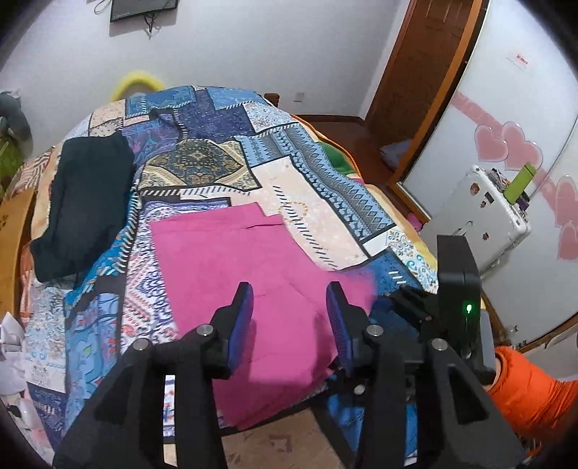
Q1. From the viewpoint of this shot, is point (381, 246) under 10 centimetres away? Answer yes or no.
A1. no

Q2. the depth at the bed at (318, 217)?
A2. 37 centimetres

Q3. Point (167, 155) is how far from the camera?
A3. 38 centimetres

